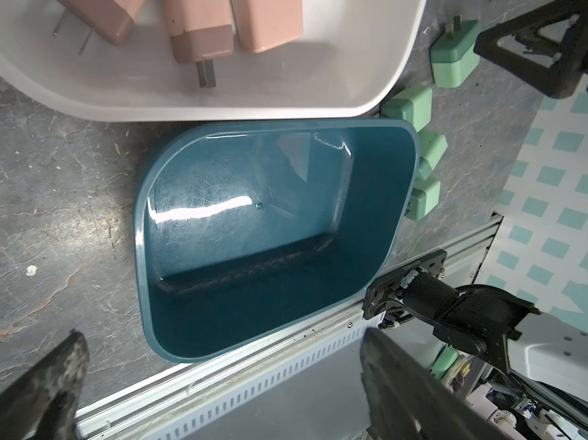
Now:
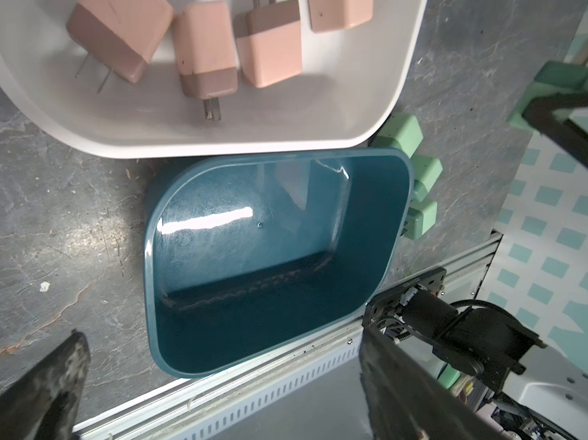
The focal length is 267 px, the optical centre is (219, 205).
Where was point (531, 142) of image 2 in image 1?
[535, 121]
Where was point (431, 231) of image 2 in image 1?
[432, 212]
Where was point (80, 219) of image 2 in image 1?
[66, 197]
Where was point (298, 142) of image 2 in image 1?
[300, 109]
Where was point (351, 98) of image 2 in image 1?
[354, 66]
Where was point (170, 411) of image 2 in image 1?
[169, 397]
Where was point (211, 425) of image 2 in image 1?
[211, 410]
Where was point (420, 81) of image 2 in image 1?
[426, 52]
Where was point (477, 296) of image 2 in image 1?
[476, 279]
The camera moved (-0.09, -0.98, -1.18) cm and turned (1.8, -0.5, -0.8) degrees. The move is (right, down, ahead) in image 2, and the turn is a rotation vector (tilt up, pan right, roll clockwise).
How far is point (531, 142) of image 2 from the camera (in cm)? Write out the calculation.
Same point in image 1: (535, 121)
Lens distortion: small
Corrected for the turn = (535, 121) rotated by (-1.8, 0.5, 0.8) degrees = (539, 134)
Parallax in x = 539 − 531 = 8 px, too small to triangulate
Depth by eye ≈ 46.5 cm
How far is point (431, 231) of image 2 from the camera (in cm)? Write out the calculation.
Same point in image 1: (432, 212)
Lens distortion: small
Corrected for the turn = (432, 212) rotated by (-1.8, 0.5, 0.8) degrees = (436, 223)
Parallax in y = 223 − 231 = -8 px, too small to triangulate
Depth by eye ≈ 41.9 cm
